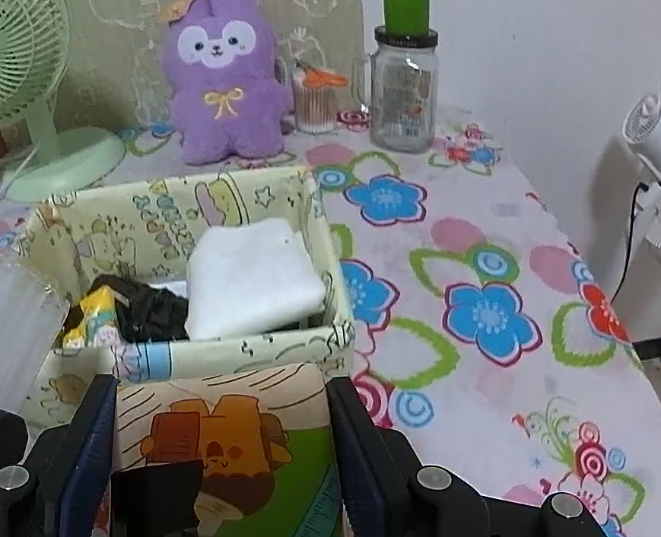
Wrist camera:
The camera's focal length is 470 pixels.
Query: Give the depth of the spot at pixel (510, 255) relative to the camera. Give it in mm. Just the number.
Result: 403
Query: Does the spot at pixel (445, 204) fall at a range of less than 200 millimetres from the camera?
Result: no
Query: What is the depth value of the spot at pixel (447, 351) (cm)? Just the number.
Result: 32
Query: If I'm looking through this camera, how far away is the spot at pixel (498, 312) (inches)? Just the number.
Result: 14
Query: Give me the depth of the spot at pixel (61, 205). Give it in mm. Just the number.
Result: 292
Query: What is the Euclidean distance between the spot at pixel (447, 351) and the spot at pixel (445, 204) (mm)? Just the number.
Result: 185
